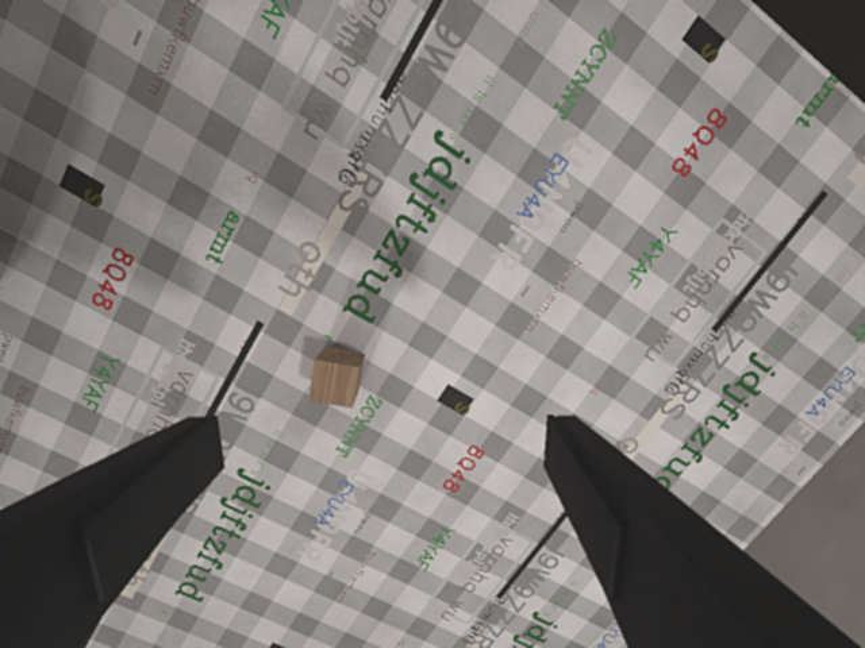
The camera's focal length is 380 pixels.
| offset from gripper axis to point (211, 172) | left by 9.0 cm, up by 8.3 cm |
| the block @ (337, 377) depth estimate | 18.0 cm |
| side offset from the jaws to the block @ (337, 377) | left by 3.2 cm |
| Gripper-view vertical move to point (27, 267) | up |
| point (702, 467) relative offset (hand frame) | right by 17.3 cm, down by 8.0 cm, forward by 10.9 cm |
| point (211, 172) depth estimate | 17.6 cm |
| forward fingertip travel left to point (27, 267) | 9.2 cm |
